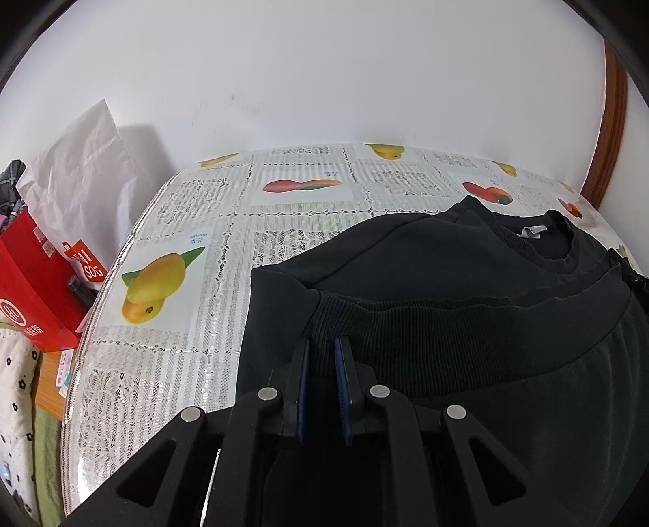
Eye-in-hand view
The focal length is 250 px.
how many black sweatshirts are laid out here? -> there's just one.
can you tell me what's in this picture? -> a black sweatshirt lies on a table covered with a fruit-patterned cloth, with a dark gripper in front and red and white bags off to the left.
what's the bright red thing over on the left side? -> it looks like a red bag with white printing on it.
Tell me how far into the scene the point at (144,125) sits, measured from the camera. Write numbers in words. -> twenty-six centimetres
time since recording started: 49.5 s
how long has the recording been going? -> 49.5 seconds
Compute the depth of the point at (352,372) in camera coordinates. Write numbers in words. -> nine centimetres
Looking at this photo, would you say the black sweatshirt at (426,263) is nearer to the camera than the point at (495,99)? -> yes
